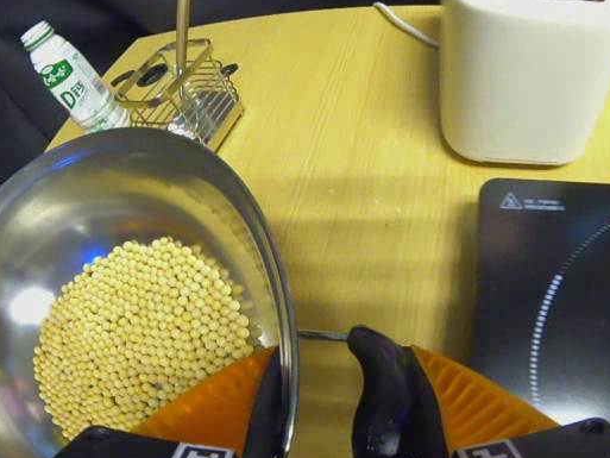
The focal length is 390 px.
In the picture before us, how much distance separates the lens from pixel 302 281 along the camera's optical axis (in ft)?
0.95

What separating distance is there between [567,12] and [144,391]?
13.53 inches

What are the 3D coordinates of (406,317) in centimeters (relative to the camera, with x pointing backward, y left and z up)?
(-25.5, -6.8, -7.1)

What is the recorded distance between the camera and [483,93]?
225 millimetres

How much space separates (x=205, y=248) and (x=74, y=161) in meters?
0.11

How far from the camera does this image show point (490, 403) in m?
0.09

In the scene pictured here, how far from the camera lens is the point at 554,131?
0.764ft

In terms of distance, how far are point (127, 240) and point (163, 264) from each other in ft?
0.12

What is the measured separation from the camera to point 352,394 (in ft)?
0.76

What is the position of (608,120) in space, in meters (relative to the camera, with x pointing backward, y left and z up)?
(-0.274, -0.295, 0.111)

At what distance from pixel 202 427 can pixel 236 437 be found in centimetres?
1.0

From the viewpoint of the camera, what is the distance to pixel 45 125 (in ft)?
2.47

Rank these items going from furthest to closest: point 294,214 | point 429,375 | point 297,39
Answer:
1. point 297,39
2. point 294,214
3. point 429,375

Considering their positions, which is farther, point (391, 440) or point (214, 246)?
point (214, 246)

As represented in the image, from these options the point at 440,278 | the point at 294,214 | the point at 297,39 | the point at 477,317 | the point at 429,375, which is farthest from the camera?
the point at 297,39

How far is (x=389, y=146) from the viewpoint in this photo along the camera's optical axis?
33.7 centimetres

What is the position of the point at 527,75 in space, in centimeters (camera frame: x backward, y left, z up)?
(-19.3, -13.9, 10.6)

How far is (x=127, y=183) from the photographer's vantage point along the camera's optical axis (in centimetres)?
22.1

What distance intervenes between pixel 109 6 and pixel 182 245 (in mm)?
648

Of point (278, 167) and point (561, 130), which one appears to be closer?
point (561, 130)

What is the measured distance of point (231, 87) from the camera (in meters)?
0.38

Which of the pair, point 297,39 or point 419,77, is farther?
point 297,39

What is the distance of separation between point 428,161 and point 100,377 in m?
0.32
